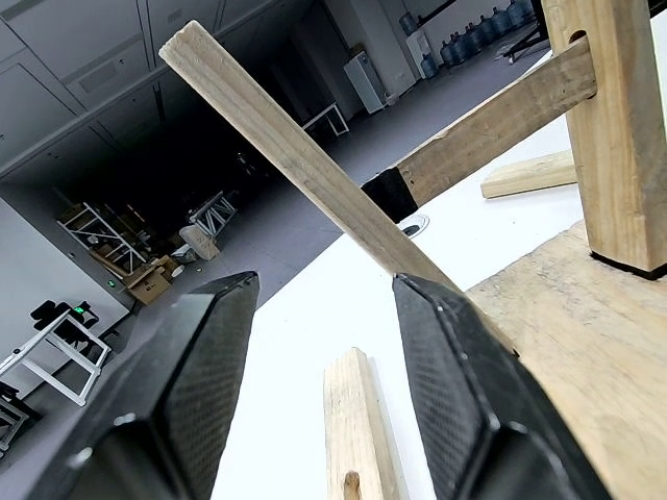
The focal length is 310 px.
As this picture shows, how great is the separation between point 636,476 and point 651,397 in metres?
0.03

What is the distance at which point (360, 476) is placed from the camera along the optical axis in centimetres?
17.2

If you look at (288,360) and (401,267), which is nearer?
(401,267)

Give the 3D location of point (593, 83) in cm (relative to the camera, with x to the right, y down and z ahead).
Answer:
(11.8, -8.3, 14.2)

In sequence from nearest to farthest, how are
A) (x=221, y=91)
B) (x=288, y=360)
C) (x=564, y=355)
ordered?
(x=221, y=91), (x=564, y=355), (x=288, y=360)

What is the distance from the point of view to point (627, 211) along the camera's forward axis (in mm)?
157

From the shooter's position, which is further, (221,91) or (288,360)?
(288,360)

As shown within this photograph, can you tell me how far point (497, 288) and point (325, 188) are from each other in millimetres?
147

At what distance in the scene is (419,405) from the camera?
77mm

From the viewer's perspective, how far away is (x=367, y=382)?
0.751ft

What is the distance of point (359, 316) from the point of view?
1.067ft

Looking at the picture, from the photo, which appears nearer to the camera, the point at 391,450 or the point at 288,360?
the point at 391,450

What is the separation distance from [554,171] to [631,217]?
0.529ft

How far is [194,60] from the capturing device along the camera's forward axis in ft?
0.38

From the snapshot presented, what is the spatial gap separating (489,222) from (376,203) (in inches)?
8.71

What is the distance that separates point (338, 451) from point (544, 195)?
29.5cm

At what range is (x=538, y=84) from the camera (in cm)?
14.2

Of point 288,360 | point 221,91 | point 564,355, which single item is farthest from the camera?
point 288,360

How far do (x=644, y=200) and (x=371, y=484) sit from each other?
0.19 meters

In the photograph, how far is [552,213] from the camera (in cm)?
28.1

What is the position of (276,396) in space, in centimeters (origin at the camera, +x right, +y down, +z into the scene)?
(-5.4, 12.4, 30.0)

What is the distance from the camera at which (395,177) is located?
149 millimetres

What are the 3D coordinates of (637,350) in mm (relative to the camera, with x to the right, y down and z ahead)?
(136, 38, 141)
